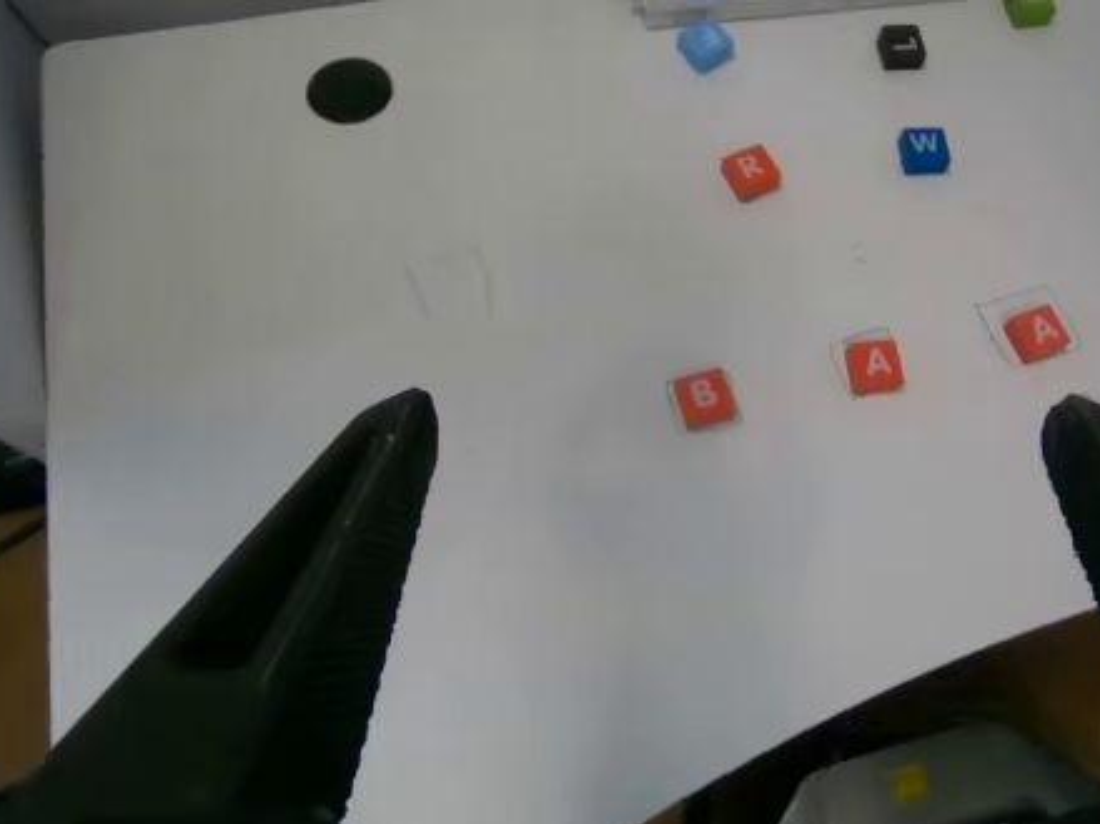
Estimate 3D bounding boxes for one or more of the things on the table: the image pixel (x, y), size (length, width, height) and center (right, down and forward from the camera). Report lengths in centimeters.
1. red letter cube: [1036, 334], [3.3, 3.2, 1.5], [31.4, -5.0, 48.9] cm
2. red letter cube: [750, 174], [3.3, 3.2, 1.7], [13.5, -16.0, 54.6] cm
3. blue letter cube: [923, 151], [3.2, 3.0, 1.7], [26.1, -18.3, 54.7] cm

